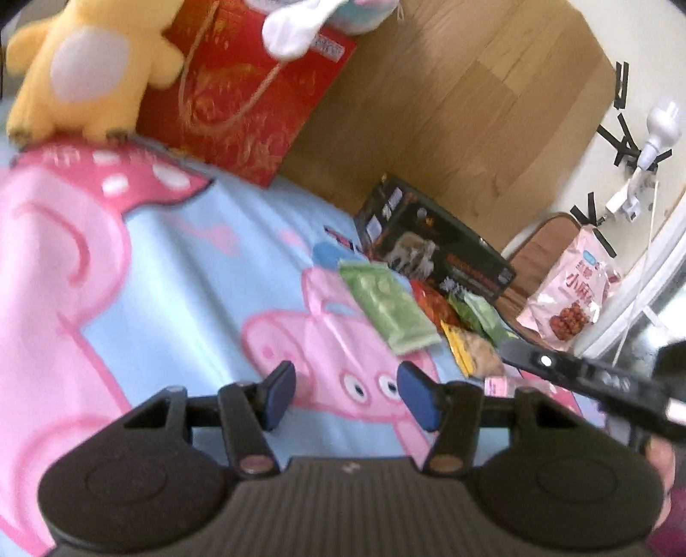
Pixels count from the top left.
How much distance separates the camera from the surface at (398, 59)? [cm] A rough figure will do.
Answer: That's 35 cm.
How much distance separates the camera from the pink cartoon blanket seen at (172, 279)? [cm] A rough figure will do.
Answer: That's 15 cm.
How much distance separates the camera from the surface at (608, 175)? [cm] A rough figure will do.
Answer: That's 45 cm.
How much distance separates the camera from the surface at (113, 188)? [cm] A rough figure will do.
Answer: That's 17 cm.
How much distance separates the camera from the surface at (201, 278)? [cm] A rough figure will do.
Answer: That's 17 cm.
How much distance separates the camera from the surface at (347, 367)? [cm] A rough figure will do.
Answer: That's 19 cm.
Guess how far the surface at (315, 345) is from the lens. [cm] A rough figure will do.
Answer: The depth is 19 cm.
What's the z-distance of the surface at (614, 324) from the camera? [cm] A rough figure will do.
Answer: 63 cm or so.
